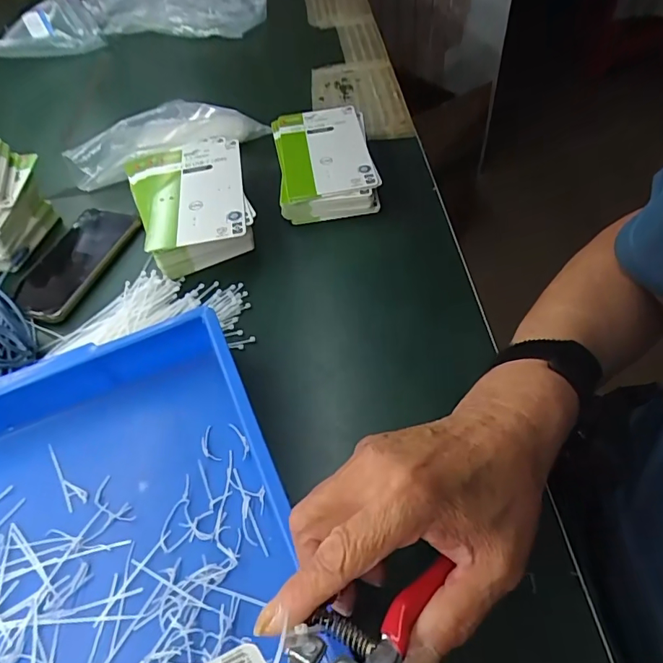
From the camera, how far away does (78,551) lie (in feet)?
1.071

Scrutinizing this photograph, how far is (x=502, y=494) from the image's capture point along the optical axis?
0.754ft

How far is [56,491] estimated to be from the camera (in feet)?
1.165

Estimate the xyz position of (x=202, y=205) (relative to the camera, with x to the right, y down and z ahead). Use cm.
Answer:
(-13.6, -13.3, 50.5)

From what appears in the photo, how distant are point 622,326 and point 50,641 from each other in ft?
1.376

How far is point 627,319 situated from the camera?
12.95 inches

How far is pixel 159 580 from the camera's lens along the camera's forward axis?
0.310 metres

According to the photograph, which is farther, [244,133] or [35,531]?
[244,133]

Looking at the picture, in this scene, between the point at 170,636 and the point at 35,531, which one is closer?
the point at 170,636

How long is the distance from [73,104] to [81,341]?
94.4 cm

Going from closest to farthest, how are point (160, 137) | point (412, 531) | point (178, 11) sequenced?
point (412, 531) → point (160, 137) → point (178, 11)

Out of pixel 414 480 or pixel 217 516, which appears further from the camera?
pixel 217 516

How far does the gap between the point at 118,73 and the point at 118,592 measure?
41.41 inches

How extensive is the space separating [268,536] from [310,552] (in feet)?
0.311

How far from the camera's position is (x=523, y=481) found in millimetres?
240

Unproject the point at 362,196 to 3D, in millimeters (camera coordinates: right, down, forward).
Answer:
(34, -145, 513)

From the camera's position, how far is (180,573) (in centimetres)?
31.3

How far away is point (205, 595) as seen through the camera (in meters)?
0.302

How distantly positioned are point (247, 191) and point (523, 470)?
40.0 cm

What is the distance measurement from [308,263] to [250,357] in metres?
0.130

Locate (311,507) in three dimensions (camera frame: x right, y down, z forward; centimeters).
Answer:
(-1.0, 8.8, 23.9)

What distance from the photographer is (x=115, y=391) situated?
40.6 cm

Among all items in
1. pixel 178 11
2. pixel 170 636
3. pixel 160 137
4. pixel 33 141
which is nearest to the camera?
pixel 170 636
